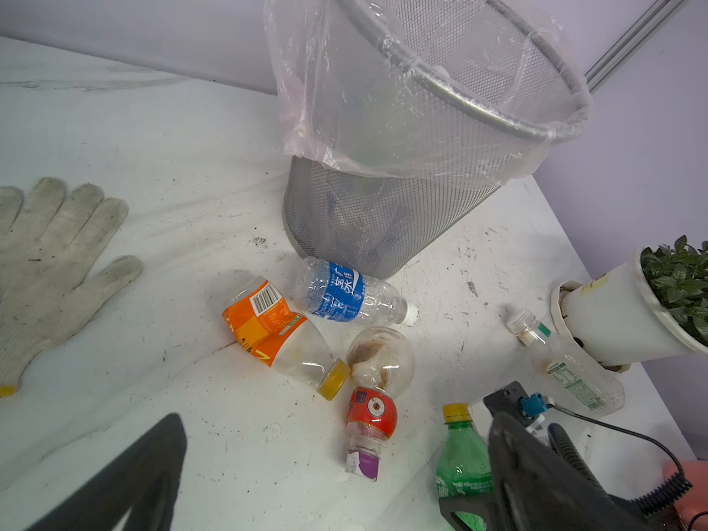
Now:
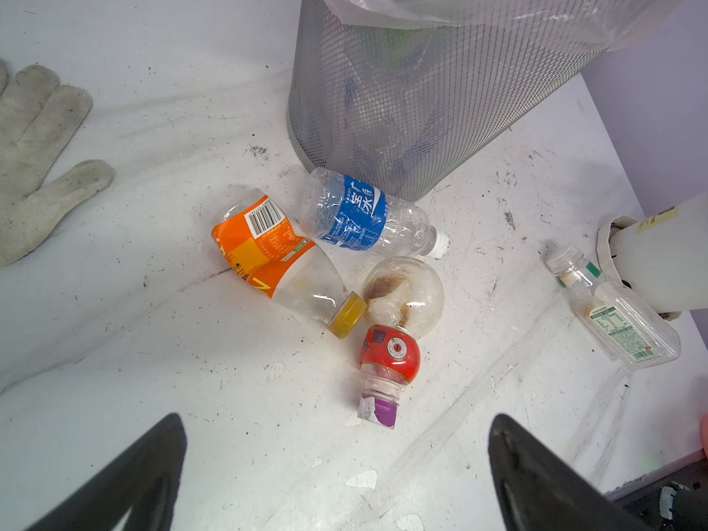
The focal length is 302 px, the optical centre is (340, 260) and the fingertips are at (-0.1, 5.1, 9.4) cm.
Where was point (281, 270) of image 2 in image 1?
[279, 343]
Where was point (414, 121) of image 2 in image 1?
[381, 223]
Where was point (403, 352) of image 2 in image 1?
[381, 409]
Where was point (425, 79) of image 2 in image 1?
[386, 199]
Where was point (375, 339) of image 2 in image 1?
[358, 399]
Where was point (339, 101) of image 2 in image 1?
[324, 211]
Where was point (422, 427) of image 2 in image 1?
[403, 481]
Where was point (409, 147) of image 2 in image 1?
[380, 239]
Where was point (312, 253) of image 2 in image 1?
[304, 326]
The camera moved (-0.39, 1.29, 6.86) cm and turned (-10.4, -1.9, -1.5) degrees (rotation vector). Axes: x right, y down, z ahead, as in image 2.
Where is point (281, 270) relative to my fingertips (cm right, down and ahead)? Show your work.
Match in image 1: (279, 343)
Lens distortion: small, but non-square pixels can throw off triangulation
Depth ≈ 25.9 cm
Right of the camera = (x - centre x) * depth / focal length = (281 - 340) * 25.9 / 302 = -5.1 cm
Down from the camera = (y - centre y) * depth / focal length = (270 - 260) * 25.9 / 302 = 0.9 cm
From the fingertips = (right, down, depth) - fingertips = (-5.1, 0.9, 25.9) - (-0.1, 5.1, 9.4) = (-5.0, -4.2, 16.5) cm
Between the fingers? no
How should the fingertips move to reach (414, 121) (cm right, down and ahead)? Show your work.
Match in image 1: (381, 223)
Lens distortion: small, but non-square pixels can throw off triangulation
Depth ≈ 23.6 cm
Right of the camera ≈ 5.8 cm
Down from the camera ≈ -10.2 cm
From the fingertips = (right, down, depth) - fingertips = (5.8, -10.2, 23.6) - (-0.1, 5.1, 9.4) = (5.9, -15.3, 14.2) cm
Between the fingers? no
